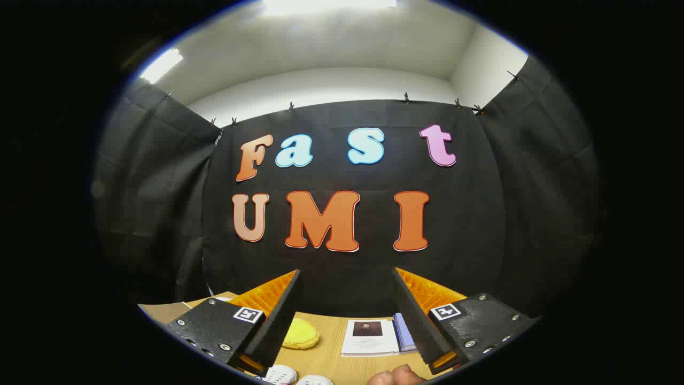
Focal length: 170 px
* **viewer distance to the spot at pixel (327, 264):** 76 cm
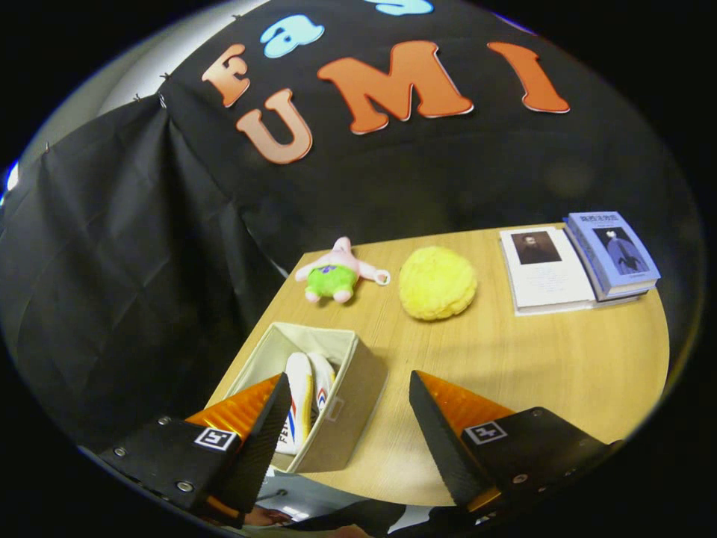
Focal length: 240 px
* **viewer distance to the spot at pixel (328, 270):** 65 cm
